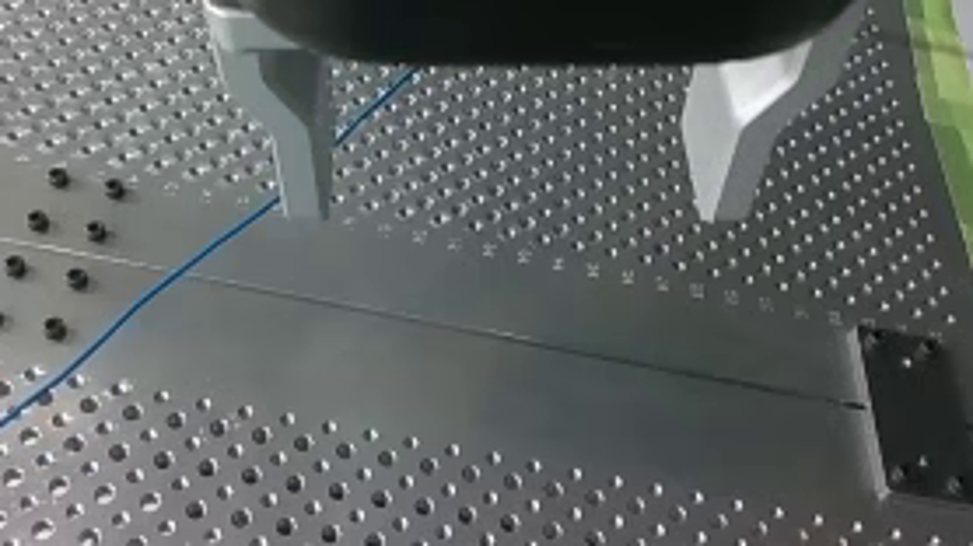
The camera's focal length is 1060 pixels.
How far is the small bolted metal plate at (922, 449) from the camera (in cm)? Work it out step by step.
Physical size ≈ 9.4 cm
Edges: (901, 333), (930, 499)
Apparent size = sqrt((930 - 901)^2 + (499 - 333)^2) = 169 px
Depth = focal length * physical size / apparent size = 1060 * 9.4 / 169 = 59.0 cm
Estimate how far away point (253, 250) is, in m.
0.565
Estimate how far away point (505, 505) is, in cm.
49.4
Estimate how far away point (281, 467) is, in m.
0.487
